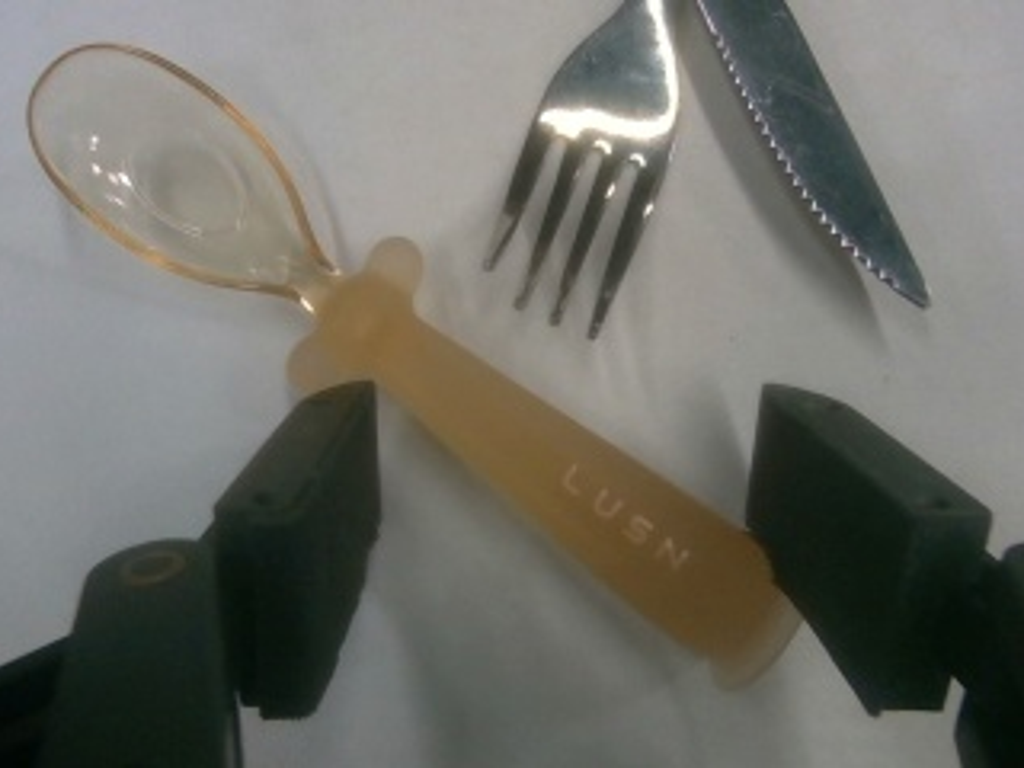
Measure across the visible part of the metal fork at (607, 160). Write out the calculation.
Actual size ≈ 2.4 cm
Edge pixels: (530, 135), (660, 178)
Size in the image = √((660 - 530)² + (178 - 135)²) = 137 px
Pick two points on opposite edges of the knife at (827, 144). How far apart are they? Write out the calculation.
Actual size ≈ 1.3 cm
Edge pixels: (785, 166), (851, 133)
Size in the image = √((851 - 785)² + (166 - 133)²) = 74 px
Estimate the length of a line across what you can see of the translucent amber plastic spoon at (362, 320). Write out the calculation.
Actual size ≈ 14.8 cm
Edge pixels: (49, 71), (777, 651)
Size in the image = √((777 - 49)² + (651 - 71)²) = 931 px
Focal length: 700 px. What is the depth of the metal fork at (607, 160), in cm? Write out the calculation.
Depth = focal length · actual size / size in the image = 700 · 2.4 / 137 = 12.3 cm
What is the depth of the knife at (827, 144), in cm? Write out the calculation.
Depth = focal length · actual size / size in the image = 700 · 1.3 / 74 = 12.3 cm
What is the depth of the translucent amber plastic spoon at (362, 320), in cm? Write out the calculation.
Depth = focal length · actual size / size in the image = 700 · 14.8 / 931 = 11.1 cm
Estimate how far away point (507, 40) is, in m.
0.125
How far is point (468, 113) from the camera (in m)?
0.122
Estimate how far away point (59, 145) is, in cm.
11.7
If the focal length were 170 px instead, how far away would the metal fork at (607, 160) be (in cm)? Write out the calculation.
Depth = focal length · actual size / size in the image = 170 · 2.4 / 137 = 3.0 cm
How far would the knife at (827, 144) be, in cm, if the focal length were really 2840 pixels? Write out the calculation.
Depth = focal length · actual size / size in the image = 2840 · 1.3 / 74 = 49.9 cm
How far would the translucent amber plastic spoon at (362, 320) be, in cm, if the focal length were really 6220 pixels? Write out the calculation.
Depth = focal length · actual size / size in the image = 6220 · 14.8 / 931 = 98.9 cm
